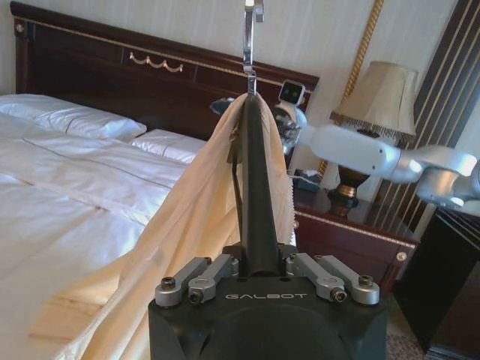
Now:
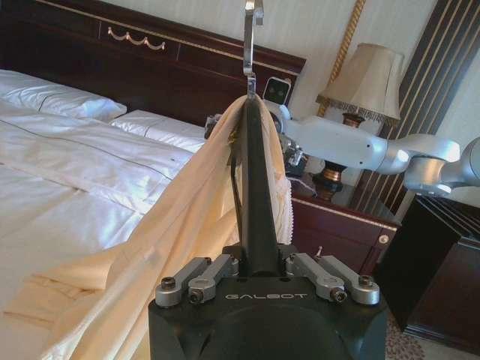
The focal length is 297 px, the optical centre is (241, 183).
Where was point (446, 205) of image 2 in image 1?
[468, 221]
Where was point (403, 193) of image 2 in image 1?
[422, 209]
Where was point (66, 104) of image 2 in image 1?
[90, 126]
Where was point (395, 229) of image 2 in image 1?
[413, 247]
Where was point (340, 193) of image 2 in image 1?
[356, 209]
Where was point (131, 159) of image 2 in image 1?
[150, 178]
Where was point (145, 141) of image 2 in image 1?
[163, 160]
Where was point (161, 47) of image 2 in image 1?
[179, 69]
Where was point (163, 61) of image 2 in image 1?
[181, 82]
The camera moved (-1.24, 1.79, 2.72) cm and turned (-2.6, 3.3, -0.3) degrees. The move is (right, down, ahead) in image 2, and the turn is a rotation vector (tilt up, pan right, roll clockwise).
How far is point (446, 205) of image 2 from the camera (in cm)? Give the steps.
Same point in image 1: (468, 221)
Lens distortion: small
With the camera's turn undone = (468, 221) rotated by (2.6, -3.3, 0.3) degrees = (441, 207)
Parallax in x = 441 − 446 = -5 px, too small to triangulate
Depth by eye ≈ 183.8 cm
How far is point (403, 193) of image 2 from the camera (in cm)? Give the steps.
Same point in image 1: (422, 209)
Lens distortion: small
With the camera's turn undone = (422, 209) rotated by (2.6, -3.3, 0.3) degrees = (399, 196)
Parallax in x = 399 − 403 = -4 px, too small to triangulate
Depth by eye ≈ 188.5 cm
